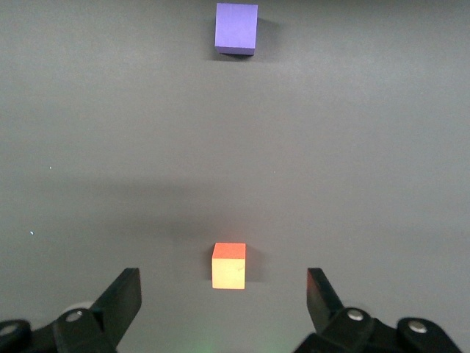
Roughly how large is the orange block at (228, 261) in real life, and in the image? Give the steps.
Real size: about 8.2 cm
Endpoints: (228, 243), (228, 288)
Apparent size = 288 - 243 = 45 px
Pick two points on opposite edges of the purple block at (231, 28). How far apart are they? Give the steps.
Real size: about 5.9 cm
Endpoints: (216, 28), (255, 30)
Apparent size = sqrt((255 - 216)^2 + (30 - 28)^2) = 39 px
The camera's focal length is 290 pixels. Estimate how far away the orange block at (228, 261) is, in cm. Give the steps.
Distance from the camera = focal length * real size / apparent size = 290 * 8.2 / 45 = 52.8 cm
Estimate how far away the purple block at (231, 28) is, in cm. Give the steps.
Distance from the camera = focal length * real size / apparent size = 290 * 5.9 / 39 = 43.9 cm
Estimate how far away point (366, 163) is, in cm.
52.1
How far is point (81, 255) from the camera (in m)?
0.59
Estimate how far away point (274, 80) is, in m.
0.49
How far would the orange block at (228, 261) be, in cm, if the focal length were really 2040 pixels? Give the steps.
Distance from the camera = focal length * real size / apparent size = 2040 * 8.2 / 45 = 371.7 cm
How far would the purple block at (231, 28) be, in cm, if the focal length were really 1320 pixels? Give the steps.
Distance from the camera = focal length * real size / apparent size = 1320 * 5.9 / 39 = 199.7 cm
